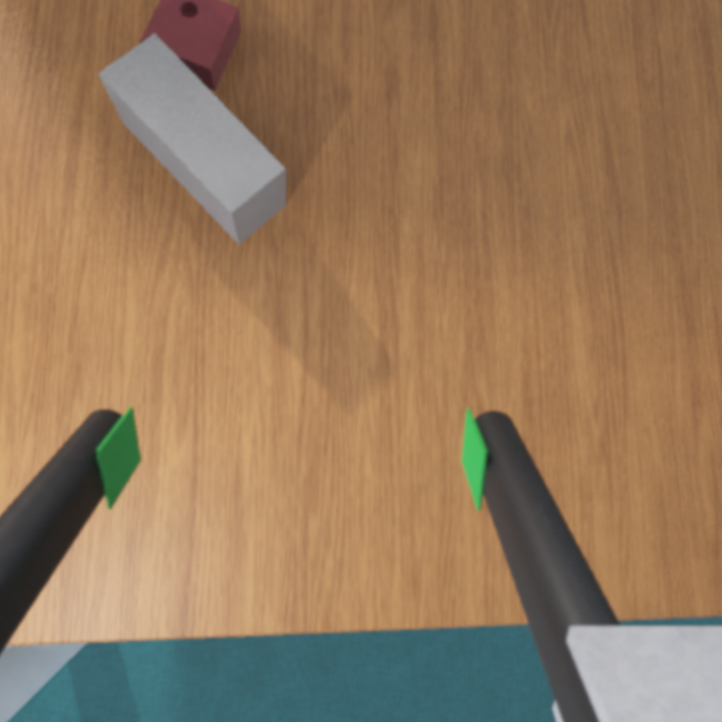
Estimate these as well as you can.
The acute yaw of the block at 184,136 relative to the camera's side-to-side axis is 46°.
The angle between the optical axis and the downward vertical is 11°.
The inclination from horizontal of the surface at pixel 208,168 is 0°.
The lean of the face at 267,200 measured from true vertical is 0°.
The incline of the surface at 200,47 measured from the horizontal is 0°.
